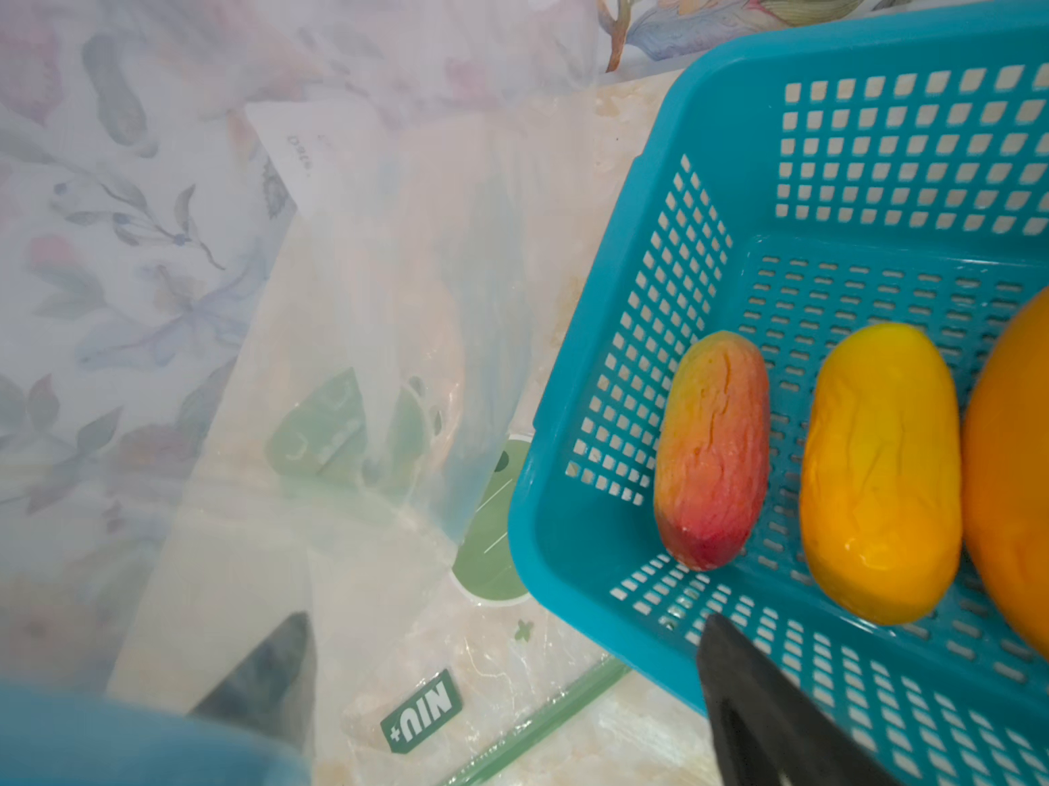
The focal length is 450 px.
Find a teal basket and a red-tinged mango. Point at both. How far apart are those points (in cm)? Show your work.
Teal basket: pixel (581, 449), depth ≈ 21.7 cm
Red-tinged mango: pixel (710, 449), depth ≈ 21.5 cm
Difference across the image ≈ 6.1 cm
Depth difference = 21.7 − 21.5 = 0.2 cm
Total distance = √(difference across the image² + depth difference²) = √(6.1² + 0.2²) = 6.1 cm
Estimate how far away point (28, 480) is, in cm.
46.0
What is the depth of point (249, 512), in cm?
46.4
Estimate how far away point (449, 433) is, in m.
0.370
